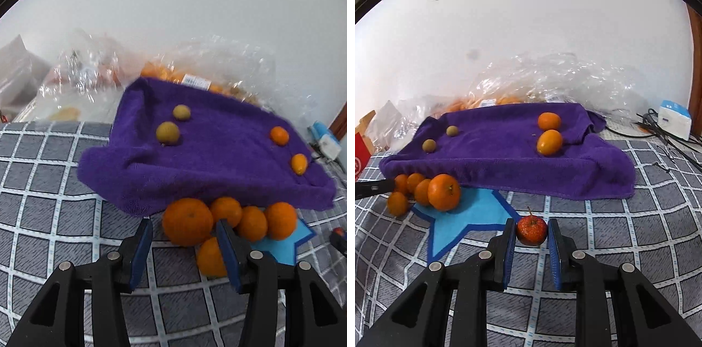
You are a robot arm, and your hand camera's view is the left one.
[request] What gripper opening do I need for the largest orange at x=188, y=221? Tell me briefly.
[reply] The largest orange at x=188, y=221 is roughly 1.6 inches across.
